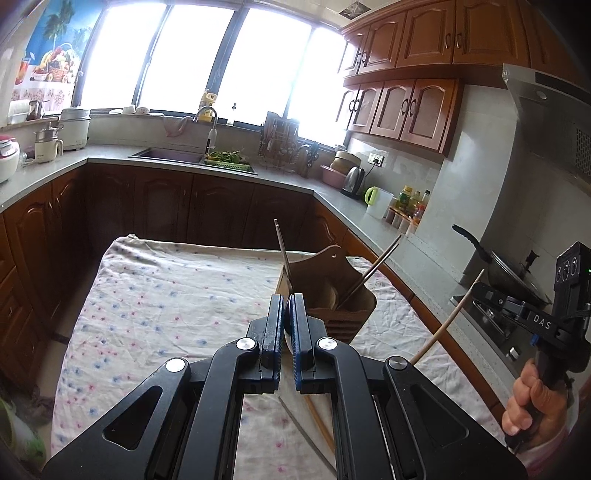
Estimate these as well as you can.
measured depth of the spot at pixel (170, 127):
140.3 centimetres
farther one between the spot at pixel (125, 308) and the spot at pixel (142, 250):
The spot at pixel (142, 250)
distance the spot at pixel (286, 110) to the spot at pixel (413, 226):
143.8 centimetres
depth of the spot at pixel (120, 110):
126.7 centimetres
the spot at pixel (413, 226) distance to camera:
102.5 centimetres
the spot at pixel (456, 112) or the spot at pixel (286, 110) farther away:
The spot at pixel (286, 110)
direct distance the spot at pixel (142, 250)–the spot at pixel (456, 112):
132.7 centimetres
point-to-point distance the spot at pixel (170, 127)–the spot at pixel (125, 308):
156.5 centimetres
